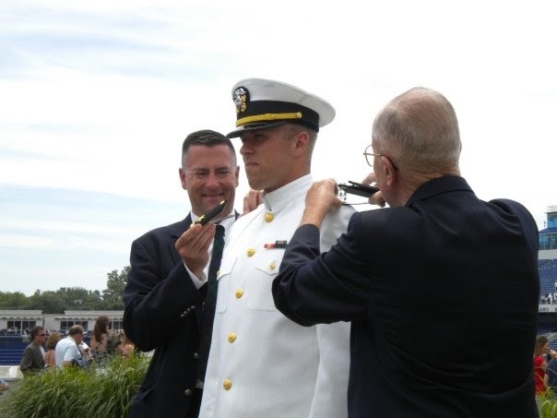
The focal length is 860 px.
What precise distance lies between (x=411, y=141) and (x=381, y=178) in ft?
0.55

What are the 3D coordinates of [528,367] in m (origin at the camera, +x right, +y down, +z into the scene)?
(0.70, 0.44, 2.41)

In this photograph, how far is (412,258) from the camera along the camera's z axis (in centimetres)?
232

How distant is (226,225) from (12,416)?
4.76 metres

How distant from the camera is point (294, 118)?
3.19 meters

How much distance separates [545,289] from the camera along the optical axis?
1905 inches

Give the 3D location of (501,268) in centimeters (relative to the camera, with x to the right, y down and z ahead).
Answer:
(60, 16, 232)

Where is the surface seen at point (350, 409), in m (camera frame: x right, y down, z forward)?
(0.21, 0.57, 2.44)

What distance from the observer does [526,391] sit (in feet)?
7.73

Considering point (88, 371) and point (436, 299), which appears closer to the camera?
point (436, 299)

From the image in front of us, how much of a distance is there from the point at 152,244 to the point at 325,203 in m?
1.41

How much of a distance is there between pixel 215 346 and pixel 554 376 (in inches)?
307

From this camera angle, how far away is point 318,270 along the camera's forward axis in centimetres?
242

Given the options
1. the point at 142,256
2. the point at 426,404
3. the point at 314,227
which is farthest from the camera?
the point at 142,256

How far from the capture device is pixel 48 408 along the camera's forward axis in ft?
25.2

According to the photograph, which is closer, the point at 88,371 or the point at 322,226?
the point at 322,226

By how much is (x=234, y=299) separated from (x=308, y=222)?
0.59 m

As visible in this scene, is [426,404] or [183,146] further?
[183,146]

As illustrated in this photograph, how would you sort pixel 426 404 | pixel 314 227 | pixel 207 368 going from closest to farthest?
1. pixel 426 404
2. pixel 314 227
3. pixel 207 368

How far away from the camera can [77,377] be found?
7.80 meters

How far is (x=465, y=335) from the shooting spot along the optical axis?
2262 mm

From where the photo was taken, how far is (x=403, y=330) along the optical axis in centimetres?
231

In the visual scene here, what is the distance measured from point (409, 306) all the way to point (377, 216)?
27 centimetres
